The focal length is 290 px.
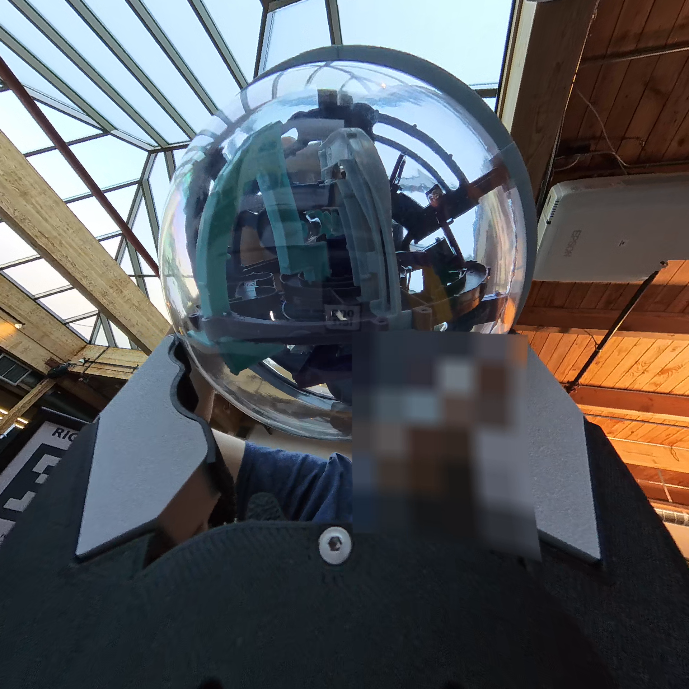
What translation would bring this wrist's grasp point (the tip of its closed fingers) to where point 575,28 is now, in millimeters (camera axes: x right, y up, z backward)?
(972, 1316, -1063)

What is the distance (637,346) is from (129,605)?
412.9 centimetres

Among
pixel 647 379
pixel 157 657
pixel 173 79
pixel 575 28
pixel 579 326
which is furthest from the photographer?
pixel 173 79

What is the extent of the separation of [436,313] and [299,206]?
0.058 m

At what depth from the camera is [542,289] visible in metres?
2.776

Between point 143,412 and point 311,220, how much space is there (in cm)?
7.6

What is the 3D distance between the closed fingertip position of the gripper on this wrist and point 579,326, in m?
3.358

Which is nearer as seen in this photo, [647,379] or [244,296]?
[244,296]

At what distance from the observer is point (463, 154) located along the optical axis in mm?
99

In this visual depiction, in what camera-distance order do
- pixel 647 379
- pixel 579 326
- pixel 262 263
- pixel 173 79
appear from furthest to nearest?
pixel 173 79
pixel 647 379
pixel 579 326
pixel 262 263

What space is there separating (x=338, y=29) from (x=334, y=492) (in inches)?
168.33

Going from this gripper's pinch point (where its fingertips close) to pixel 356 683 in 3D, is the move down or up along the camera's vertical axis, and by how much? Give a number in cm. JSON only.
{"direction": "down", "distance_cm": 5.8}

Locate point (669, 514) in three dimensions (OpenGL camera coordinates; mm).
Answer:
(4275, -2238, -3799)

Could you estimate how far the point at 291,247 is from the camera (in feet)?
0.311

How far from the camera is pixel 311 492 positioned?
378mm

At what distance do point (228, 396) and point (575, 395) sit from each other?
4532mm

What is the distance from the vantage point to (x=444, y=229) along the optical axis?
0.324 ft

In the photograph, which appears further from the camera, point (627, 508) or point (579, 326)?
point (579, 326)

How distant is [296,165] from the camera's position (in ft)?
0.310

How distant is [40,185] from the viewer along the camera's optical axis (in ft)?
10.677

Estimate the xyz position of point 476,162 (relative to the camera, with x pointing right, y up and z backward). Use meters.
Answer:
(0.046, 0.063, -0.100)

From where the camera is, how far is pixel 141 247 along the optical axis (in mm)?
4324

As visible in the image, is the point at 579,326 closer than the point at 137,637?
No

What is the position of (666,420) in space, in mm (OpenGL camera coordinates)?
(3929, -929, -3522)

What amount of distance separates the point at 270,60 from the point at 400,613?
5433 mm

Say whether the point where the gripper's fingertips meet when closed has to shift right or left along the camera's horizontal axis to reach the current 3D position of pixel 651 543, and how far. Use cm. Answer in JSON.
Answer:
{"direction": "right", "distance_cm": 5.8}

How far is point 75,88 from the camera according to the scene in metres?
4.579
